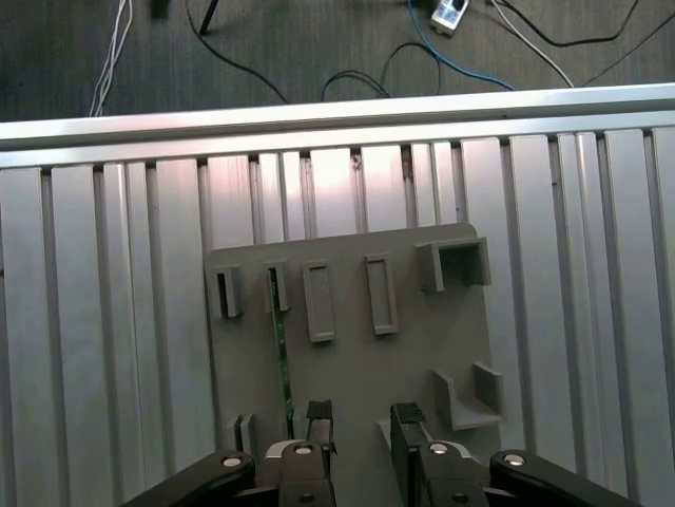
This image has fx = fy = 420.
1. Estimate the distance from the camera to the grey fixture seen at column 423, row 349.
31.5 cm
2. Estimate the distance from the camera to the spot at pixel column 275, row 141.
32.3 cm
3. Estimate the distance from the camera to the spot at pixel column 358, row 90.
116.8 cm
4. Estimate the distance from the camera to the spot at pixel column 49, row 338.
31.2 cm
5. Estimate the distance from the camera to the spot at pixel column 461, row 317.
31.7 cm
